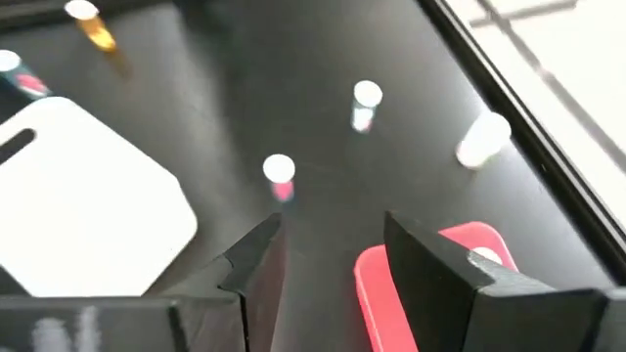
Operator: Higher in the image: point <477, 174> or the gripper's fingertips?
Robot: Point <477, 174> is higher in the image.
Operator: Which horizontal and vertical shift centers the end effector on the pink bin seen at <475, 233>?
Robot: Translate 12.7 cm to the right and 8.5 cm down.
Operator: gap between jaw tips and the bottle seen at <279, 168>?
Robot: Estimated at 19.8 cm.
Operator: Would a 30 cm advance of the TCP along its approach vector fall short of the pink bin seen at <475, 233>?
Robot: no
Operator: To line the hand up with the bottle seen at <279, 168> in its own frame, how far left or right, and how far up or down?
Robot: The in-plane displacement from the gripper axis to the bottle seen at <279, 168> amounts to 4.1 cm to the left and 4.7 cm down.
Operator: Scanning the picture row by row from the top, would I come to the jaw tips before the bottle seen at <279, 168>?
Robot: No.
